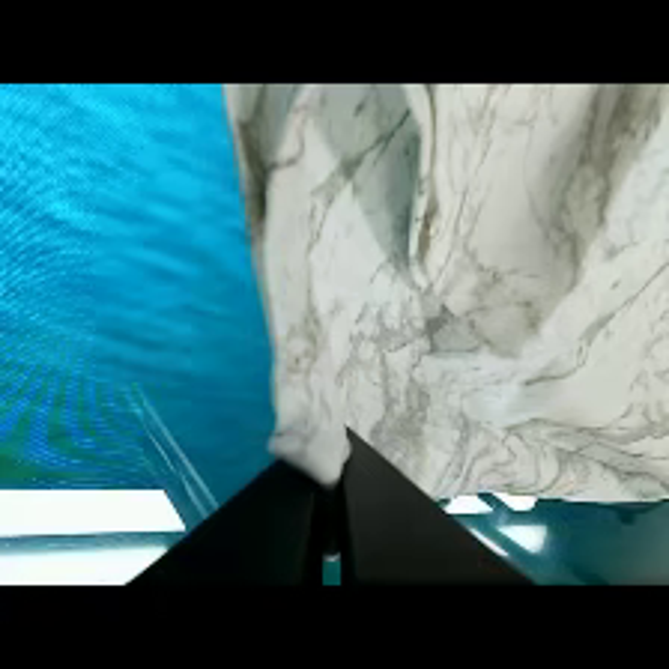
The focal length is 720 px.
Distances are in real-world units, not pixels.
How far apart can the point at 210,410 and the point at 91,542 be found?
0.215ft

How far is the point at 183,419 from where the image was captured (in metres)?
0.266

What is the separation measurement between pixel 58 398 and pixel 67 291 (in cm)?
3.8

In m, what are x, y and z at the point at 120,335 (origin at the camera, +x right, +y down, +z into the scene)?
(-0.064, -0.003, 0.240)

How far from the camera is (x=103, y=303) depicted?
23.3 cm

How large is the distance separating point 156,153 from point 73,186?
27 mm

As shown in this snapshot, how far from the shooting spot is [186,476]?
0.908 feet

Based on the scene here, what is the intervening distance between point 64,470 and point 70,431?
1.5 centimetres

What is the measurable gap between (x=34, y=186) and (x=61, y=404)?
7.3cm

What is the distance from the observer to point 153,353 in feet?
0.817

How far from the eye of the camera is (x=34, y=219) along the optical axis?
0.212 m

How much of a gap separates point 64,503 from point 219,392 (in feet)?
0.221

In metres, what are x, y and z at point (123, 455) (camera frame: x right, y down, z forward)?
(-0.068, 0.039, 0.259)

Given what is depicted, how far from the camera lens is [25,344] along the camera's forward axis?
8.88 inches

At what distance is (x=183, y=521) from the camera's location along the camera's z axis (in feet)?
0.933

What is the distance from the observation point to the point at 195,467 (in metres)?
0.277

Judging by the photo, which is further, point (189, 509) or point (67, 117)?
point (189, 509)

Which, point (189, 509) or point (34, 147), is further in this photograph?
point (189, 509)

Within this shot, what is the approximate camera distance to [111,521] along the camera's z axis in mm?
267

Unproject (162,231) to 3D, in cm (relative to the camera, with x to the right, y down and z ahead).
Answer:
(-4.9, -3.7, 23.3)
